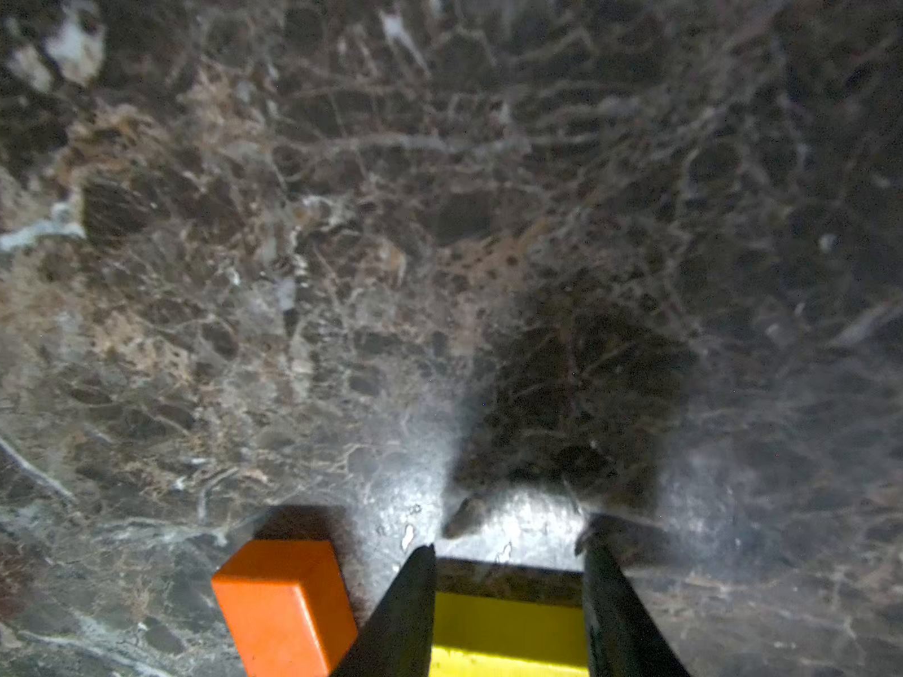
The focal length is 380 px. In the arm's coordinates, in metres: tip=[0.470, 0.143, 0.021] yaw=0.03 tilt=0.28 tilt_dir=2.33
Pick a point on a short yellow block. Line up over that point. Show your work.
Short yellow block: at (509, 634)
Going straight down, the gripper lands at: (509, 549)
Gap right in the image ≈ 0.002 m
Gap up in the image ≈ -0.016 m
Image right, in the arm's axes = (cos(yaw), sin(yaw)) = (cos(0.03), sin(0.03)) = (1.000, 0.030)
Image up, in the arm's axes = (-sin(yaw), cos(yaw)) = (-0.030, 1.000)
Move = gap right · image right + gap up · image up = 0.002 · (1.000, 0.030) + (-0.016) · (-0.030, 1.000) = (0.002, -0.016) m
Goal = tip + move = (0.470, 0.143) + (0.002, -0.016) = (0.472, 0.127) m
Distance to move = √(0.002² + (-0.016)²) = 0.016 m
Lined up before the move (within 0.02 m)? 0.016 < 0.02, so yes
